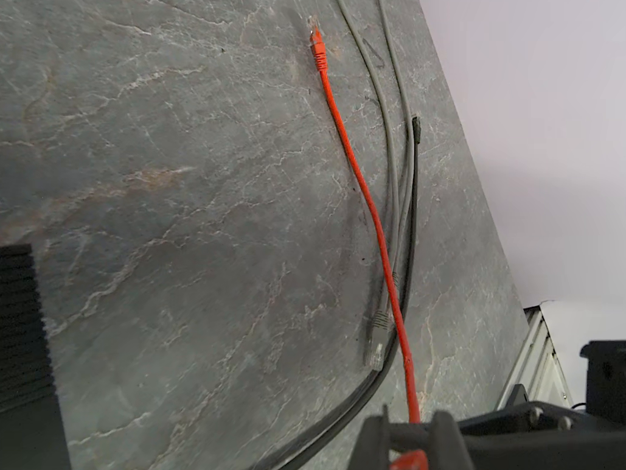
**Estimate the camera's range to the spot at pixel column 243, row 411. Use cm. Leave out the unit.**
24.3

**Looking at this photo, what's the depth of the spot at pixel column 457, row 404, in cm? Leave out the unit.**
40.1

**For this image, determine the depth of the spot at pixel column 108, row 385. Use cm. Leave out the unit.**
20.4

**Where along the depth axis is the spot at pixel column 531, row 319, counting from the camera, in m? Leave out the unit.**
0.665

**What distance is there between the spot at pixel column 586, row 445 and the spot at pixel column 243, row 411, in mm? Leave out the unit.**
178

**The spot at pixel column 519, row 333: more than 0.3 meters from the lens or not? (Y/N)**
Y

